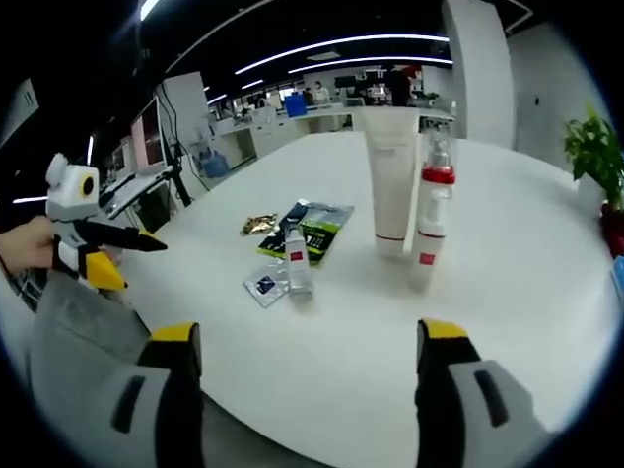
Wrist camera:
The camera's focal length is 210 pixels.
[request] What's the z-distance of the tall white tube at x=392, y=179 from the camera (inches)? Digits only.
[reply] 7.9
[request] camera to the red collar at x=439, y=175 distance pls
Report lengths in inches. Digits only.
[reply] 6.5
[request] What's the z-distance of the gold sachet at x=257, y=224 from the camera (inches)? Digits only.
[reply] 15.4
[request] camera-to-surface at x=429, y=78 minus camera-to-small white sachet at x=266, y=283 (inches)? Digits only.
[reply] 124.6
